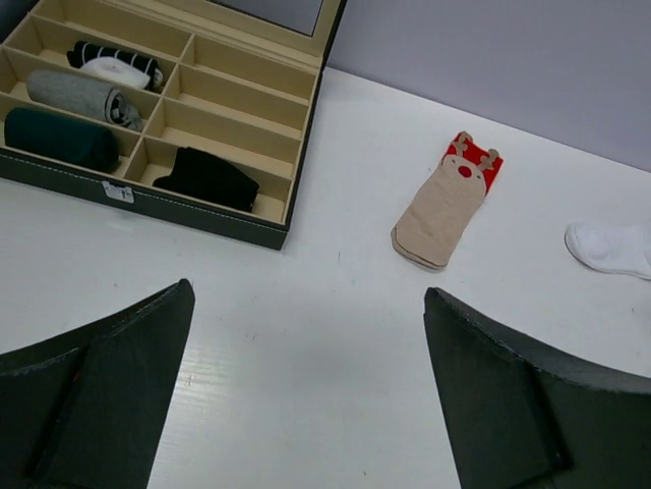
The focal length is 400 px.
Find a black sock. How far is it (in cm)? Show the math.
Pixel: (208, 177)
Opposite edges: (173, 167), (257, 191)
Apparent size = √((257 − 173)² + (191 − 167)²) = 87 px
True size ≈ 8.8 cm
Distance = focal length × true size ÷ apparent size = 400 × 8.8 ÷ 87 = 40.5 cm
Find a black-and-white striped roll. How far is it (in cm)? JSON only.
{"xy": [112, 63], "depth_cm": 43.1}
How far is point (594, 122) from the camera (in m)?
0.648
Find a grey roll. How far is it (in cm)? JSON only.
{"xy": [77, 94], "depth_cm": 39.6}
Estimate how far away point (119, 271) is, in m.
0.387
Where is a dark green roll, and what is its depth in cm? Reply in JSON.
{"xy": [60, 140], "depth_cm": 37.4}
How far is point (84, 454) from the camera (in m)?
0.083
